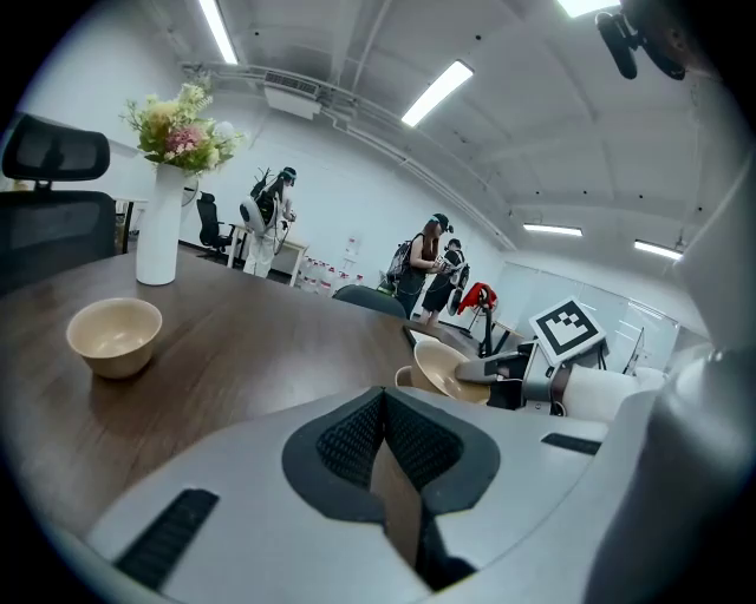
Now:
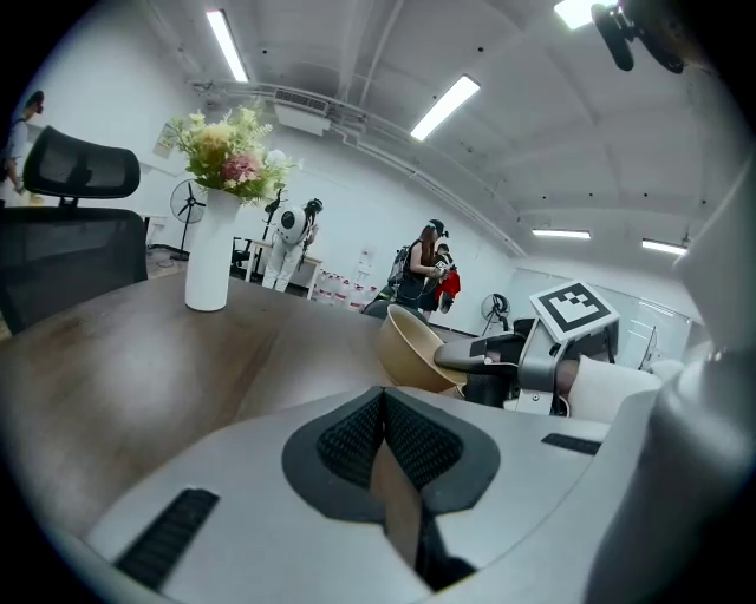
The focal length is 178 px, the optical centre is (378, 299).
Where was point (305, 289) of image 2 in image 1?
[288, 276]
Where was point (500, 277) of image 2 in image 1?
[489, 271]
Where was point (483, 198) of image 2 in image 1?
[475, 190]
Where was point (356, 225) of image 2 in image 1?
[343, 212]
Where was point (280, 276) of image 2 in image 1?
[259, 261]
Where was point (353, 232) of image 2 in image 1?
[340, 219]
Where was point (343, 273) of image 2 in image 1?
[328, 260]
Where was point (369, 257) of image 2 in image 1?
[356, 245]
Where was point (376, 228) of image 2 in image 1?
[363, 215]
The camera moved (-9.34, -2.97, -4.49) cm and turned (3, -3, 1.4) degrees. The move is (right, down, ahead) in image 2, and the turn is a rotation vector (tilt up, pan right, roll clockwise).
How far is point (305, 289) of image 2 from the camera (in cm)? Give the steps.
In image 1: (288, 276)
Lens distortion: small
Corrected for the turn = (288, 276) rotated by (-3, 3, -1.4) degrees = (299, 288)
Parallax in x = 299 − 305 = -6 px, too small to triangulate
Depth by eye ≈ 307.0 cm
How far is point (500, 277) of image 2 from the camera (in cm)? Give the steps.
In image 1: (489, 271)
Lens distortion: too large to triangulate
Depth by eye ≈ 417.6 cm
